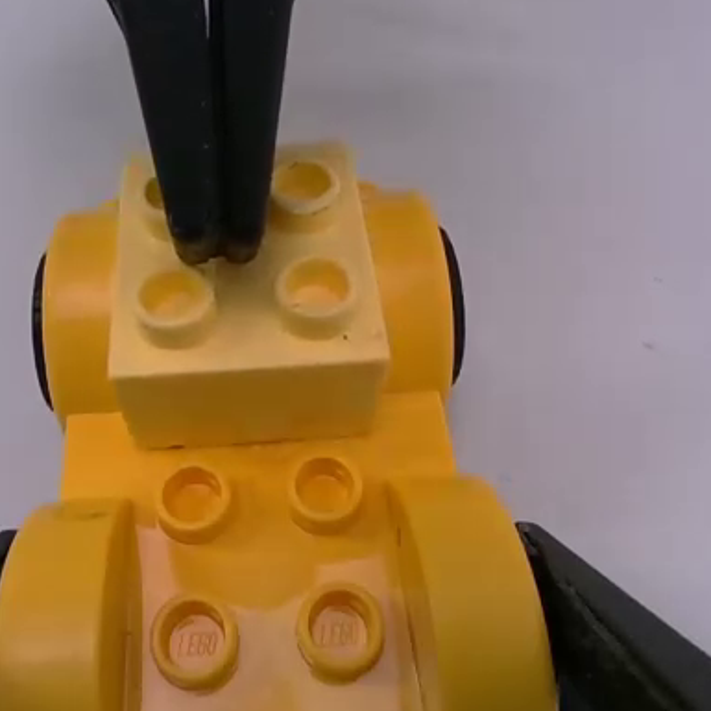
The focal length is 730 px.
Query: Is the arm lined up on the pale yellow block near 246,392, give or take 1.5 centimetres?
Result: No
